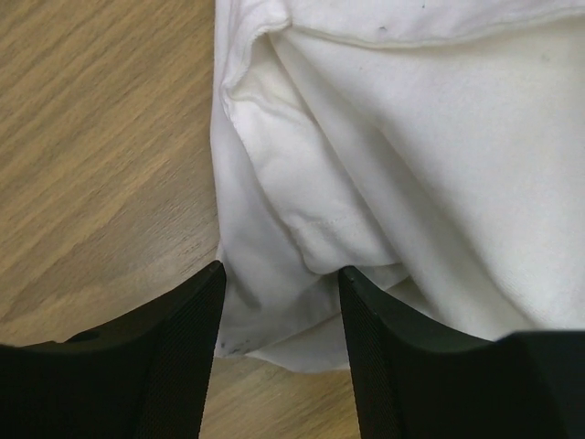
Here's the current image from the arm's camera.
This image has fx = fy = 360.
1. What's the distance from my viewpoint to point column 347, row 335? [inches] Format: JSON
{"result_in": 5}
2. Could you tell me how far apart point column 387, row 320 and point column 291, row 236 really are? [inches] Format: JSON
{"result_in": 2}
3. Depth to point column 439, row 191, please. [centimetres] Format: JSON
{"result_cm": 10}
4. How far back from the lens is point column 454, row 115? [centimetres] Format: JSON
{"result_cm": 9}
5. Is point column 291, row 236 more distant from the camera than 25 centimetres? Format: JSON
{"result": false}
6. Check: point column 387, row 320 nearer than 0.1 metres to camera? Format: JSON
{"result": true}
